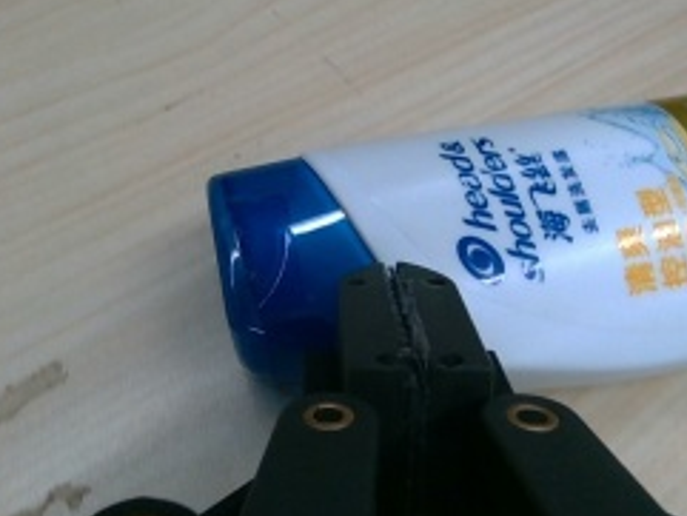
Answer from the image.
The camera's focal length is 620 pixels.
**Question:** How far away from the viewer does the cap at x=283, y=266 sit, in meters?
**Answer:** Depth: 0.112 meters.

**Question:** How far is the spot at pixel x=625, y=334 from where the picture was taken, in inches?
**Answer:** Its depth is about 4.9 inches.

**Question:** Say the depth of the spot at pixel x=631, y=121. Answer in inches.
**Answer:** That's 5.4 inches.

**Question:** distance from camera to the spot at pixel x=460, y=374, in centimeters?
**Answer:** Estimated at 7.7 centimeters.

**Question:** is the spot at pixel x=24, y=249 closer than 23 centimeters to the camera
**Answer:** yep

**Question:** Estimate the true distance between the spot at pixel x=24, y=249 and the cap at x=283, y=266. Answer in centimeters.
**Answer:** They're about 7.8 centimeters apart.

